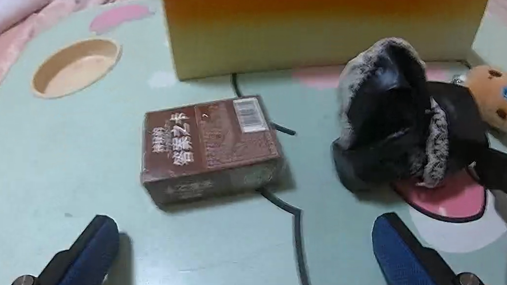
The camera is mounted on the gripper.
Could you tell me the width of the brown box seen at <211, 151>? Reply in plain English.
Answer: Edge to edge, the brown box seen at <211, 151> spans 5.5 cm.
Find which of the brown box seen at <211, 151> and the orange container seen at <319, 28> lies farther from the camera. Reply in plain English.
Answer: Of the brown box seen at <211, 151> and the orange container seen at <319, 28>, the more remote from the camera is the orange container.
